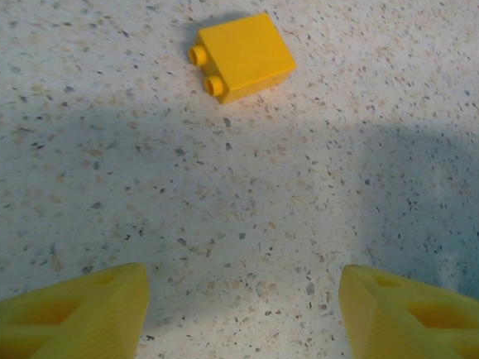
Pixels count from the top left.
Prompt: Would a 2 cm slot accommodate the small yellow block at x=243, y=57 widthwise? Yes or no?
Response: no

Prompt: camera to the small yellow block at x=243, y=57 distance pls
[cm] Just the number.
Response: 14.5

